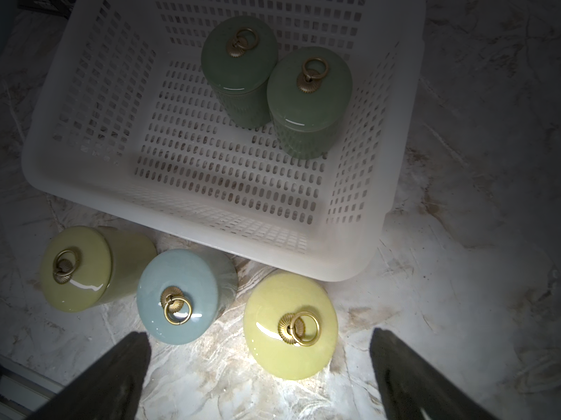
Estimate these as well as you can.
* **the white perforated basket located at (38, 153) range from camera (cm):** 22
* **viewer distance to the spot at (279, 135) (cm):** 26
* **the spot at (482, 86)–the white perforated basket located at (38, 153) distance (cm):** 50
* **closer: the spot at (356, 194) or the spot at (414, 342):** spot at (356, 194)
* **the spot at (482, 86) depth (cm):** 31
